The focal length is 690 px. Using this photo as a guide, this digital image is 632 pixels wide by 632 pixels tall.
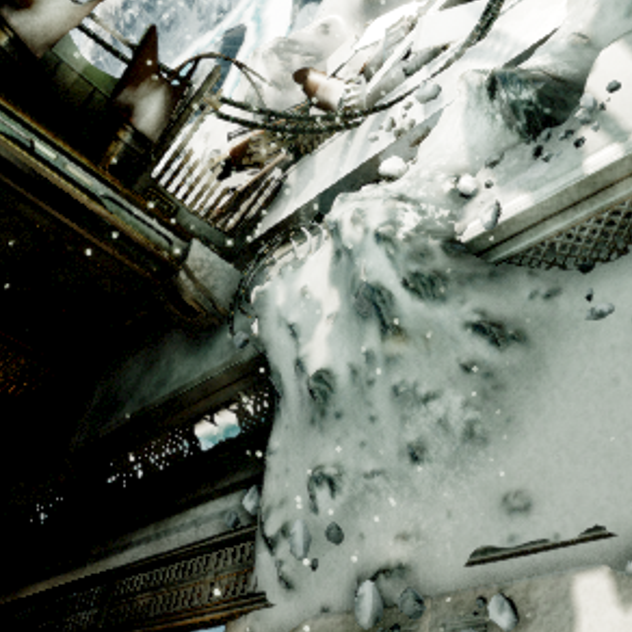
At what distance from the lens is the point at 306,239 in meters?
4.71

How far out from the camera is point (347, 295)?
147 inches

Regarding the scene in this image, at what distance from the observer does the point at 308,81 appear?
637 cm

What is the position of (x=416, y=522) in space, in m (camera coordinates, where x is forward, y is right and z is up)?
(3.10, 0.48, -0.97)

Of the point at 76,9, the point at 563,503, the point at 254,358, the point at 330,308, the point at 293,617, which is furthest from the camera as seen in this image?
the point at 76,9

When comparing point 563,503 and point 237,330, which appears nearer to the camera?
point 563,503

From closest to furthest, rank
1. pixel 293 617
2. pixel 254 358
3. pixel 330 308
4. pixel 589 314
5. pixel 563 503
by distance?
pixel 563 503 < pixel 589 314 < pixel 293 617 < pixel 330 308 < pixel 254 358

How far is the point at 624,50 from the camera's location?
3.29m

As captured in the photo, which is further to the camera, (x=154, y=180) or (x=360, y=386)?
(x=154, y=180)

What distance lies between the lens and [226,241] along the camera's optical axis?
5.32 metres

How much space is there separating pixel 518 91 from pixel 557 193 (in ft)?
2.05

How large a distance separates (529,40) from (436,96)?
0.64 meters

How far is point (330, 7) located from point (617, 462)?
630 centimetres

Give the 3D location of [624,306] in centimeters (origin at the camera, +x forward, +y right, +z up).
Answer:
(286, 132, 4)

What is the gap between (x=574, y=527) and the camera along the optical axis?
8.29 ft

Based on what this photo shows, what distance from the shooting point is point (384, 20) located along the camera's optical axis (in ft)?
19.8

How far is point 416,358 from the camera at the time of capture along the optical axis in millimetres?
3372

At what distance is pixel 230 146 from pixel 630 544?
5827 millimetres

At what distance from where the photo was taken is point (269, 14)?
1439 cm

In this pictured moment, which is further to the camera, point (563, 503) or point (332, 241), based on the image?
point (332, 241)

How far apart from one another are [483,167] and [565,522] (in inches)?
74.0

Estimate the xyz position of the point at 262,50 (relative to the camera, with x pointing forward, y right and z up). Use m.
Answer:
(7.39, -0.46, 2.50)

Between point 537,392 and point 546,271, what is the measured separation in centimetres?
59
